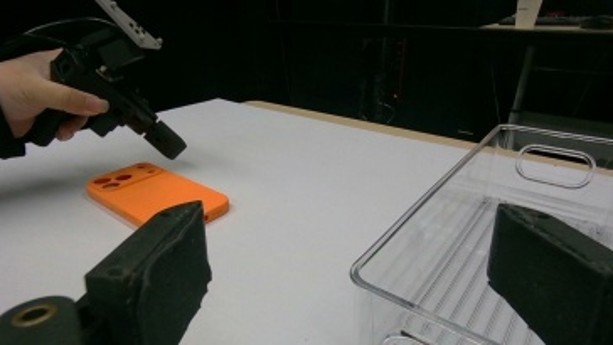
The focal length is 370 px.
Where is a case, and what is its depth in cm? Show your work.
Position in the image: (157, 191)
Edge pixels: (90, 195), (213, 190)
Size in the image = √((213 - 90)² + (195 - 190)²) = 123 px
True size ≈ 12.0 cm
Distance from the camera = focal length · true size / size in the image = 370 · 12.0 / 123 = 36.1 cm
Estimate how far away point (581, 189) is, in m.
0.322
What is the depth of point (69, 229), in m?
0.317
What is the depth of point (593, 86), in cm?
150.2
